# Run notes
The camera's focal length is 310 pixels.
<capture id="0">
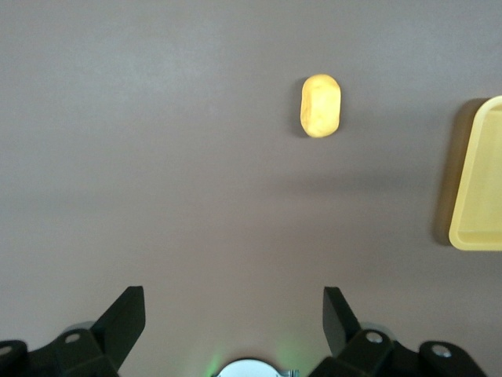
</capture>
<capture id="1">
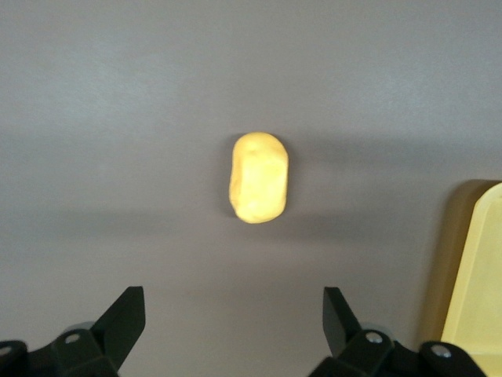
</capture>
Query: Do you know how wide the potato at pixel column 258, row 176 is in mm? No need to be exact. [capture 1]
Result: 55
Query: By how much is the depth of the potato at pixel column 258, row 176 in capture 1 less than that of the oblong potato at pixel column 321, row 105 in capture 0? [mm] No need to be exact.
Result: 156
